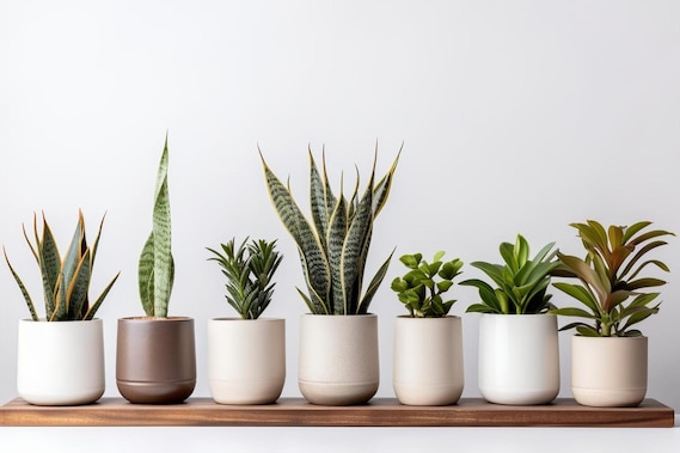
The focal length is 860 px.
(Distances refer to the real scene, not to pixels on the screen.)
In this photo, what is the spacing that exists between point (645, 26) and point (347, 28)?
51 centimetres

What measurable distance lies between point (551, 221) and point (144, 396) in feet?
2.41

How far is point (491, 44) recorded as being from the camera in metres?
1.48

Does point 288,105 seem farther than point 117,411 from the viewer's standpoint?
Yes

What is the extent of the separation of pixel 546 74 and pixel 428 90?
0.20 m

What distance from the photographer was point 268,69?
1.49 meters

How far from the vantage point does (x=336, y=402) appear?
3.84 ft

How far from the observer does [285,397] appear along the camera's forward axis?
1.40 meters

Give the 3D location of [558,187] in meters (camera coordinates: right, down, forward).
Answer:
(0.37, -0.07, 1.46)

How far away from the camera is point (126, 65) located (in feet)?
4.92

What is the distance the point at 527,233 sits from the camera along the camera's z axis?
1468 mm

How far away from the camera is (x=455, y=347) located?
1180 millimetres

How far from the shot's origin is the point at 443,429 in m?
1.14

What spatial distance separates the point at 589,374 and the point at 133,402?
0.63m

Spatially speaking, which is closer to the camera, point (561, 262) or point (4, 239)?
point (561, 262)

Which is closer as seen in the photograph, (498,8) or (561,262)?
(561,262)

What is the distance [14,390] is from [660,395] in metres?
1.12

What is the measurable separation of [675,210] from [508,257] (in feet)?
1.38

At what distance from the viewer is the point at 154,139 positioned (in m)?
1.49

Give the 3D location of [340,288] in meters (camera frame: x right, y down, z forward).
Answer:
(0.00, 0.09, 1.19)

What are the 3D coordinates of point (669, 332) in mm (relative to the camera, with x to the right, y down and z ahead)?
(564, 182, 1464)
